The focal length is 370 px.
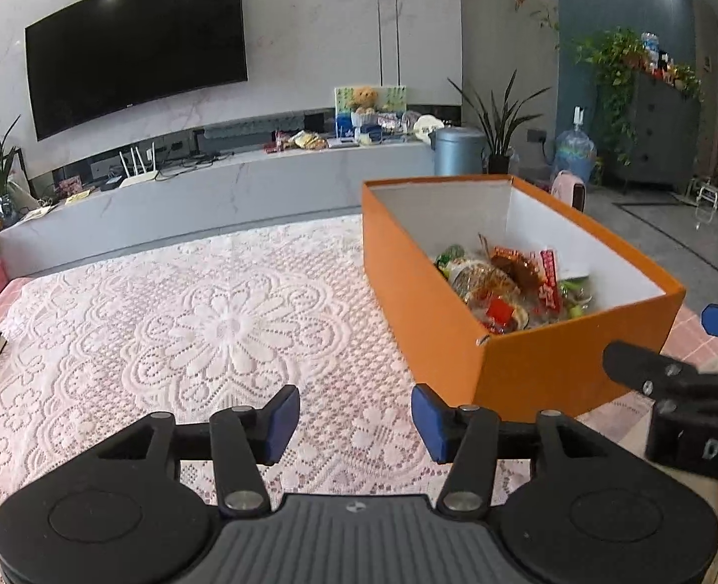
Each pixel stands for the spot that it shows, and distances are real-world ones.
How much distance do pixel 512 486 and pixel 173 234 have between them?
6.019 ft

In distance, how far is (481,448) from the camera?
78 millimetres

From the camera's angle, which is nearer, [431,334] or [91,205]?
[431,334]

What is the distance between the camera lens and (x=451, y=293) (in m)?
0.222

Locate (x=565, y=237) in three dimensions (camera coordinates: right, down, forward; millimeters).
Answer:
(240, -65, 383)

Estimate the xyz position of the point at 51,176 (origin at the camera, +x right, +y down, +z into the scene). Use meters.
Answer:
(-1.783, -0.696, 1.539)

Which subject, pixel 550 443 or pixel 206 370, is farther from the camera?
pixel 206 370

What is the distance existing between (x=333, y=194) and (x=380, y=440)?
5.413 ft

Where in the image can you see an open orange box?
(517, 369)

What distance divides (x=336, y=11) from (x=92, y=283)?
5.846 feet

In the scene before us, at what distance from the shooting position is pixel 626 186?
2.205m

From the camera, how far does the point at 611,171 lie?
2219 mm

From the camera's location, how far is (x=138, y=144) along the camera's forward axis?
1.609m

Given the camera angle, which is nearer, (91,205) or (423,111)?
(91,205)

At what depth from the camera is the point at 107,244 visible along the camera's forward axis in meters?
1.589

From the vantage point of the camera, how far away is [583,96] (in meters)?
2.019

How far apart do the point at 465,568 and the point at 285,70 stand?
6.628ft

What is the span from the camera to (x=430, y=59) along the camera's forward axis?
5.819ft

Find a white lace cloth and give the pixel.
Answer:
(204, 319)
